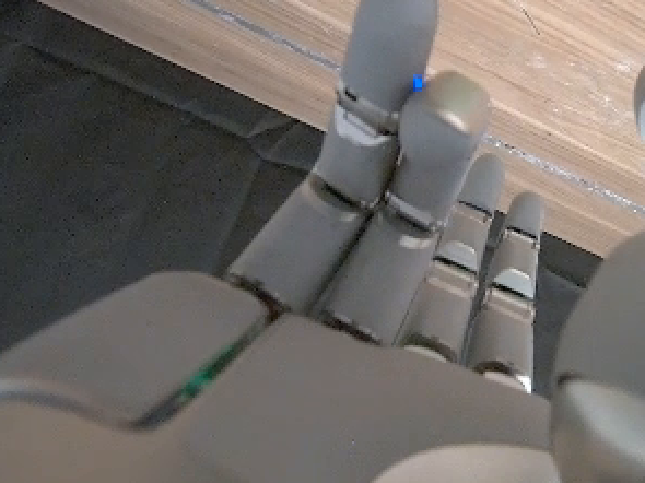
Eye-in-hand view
(1) how about the surface at (x=40, y=108), is it farther than 20 inches from the camera
Format: JSON
Solution: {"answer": true}
(2) Based on this photo, what's the distance between the surface at (x=40, y=108) and the surface at (x=44, y=313)? Give it in inches. Format: JSON
Solution: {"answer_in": 9.2}
(3) Let me know the depth of the surface at (x=184, y=149). Give it in inches. Format: JSON
Solution: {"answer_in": 27.9}
(4) I'd like the distance from the camera to the surface at (x=149, y=158). Give it in inches. Format: JSON
Solution: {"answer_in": 28.0}
(5) Along the viewing direction, how far away is the surface at (x=44, y=313)? Give it in inches. Format: JSON
Solution: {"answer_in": 28.0}
(6) Please verify whether the lens is less than 70 inches from the surface at (x=132, y=138). Format: JSON
Solution: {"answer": true}
